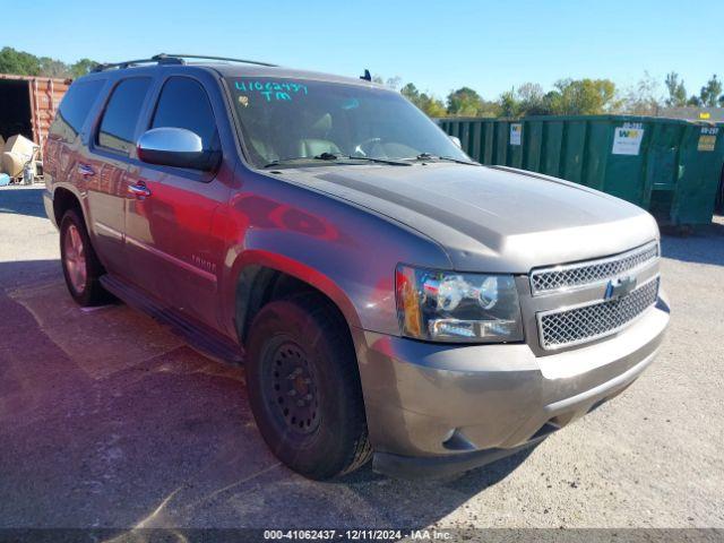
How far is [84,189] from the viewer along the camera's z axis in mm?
4766

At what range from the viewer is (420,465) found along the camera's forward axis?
7.65ft

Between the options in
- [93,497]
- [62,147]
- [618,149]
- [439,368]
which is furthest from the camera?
[618,149]

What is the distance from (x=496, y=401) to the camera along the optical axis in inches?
86.7

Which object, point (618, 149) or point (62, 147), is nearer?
point (62, 147)

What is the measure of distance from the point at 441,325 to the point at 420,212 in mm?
547

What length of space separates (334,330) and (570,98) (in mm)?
44832

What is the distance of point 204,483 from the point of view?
284 cm

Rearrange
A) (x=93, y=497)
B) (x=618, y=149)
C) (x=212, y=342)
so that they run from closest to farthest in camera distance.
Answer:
(x=93, y=497) < (x=212, y=342) < (x=618, y=149)

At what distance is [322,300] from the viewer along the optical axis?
2.67 m

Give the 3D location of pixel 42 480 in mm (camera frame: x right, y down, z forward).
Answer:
(-1510, 986, 2844)

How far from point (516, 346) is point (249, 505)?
1.39 metres

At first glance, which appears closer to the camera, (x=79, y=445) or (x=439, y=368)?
(x=439, y=368)

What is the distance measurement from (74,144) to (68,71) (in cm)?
7522

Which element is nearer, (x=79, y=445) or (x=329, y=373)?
(x=329, y=373)

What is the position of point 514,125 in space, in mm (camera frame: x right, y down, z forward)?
(3009, -2897, 11906)

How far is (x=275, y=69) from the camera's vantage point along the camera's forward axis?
3857 mm

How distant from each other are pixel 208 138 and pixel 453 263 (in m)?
1.83

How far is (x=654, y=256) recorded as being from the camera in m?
3.08

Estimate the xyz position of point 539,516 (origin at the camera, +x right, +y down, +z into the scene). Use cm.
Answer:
(79, 109, 268)

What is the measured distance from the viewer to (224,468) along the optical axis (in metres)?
2.96

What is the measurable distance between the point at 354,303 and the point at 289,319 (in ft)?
1.40

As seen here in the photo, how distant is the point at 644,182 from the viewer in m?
10.7
